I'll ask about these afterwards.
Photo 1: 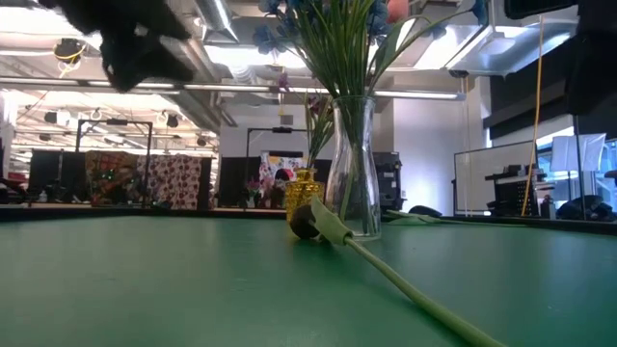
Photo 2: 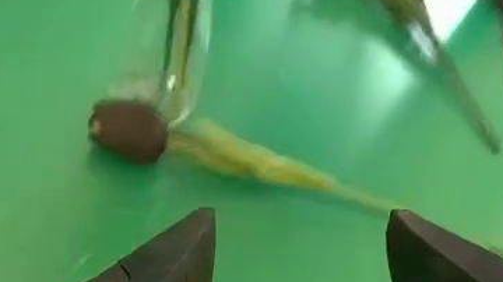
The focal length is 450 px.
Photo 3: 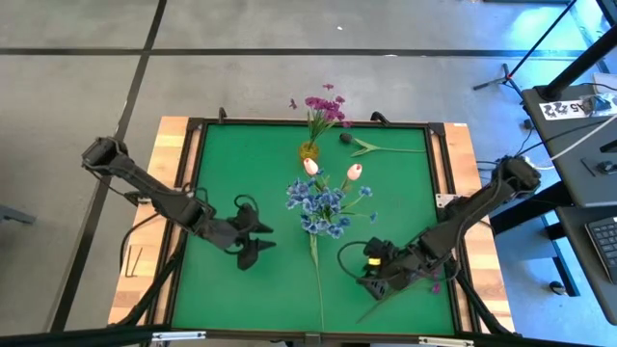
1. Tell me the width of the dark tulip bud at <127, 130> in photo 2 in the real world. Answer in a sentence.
It measures about 46 millimeters.
